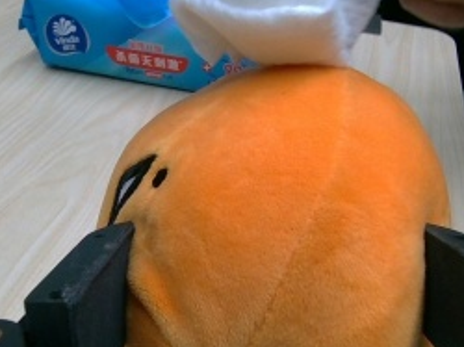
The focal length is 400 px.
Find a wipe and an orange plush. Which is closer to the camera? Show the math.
Wipe: at (277, 30), depth: about 9.5 cm
Orange plush: at (277, 186), depth: about 7.2 cm
Comparison: 7.2 < 9.5
Closer to the camera: orange plush
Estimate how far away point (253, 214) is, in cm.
7.1
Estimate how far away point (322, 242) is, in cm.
6.9
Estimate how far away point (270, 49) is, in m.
0.090
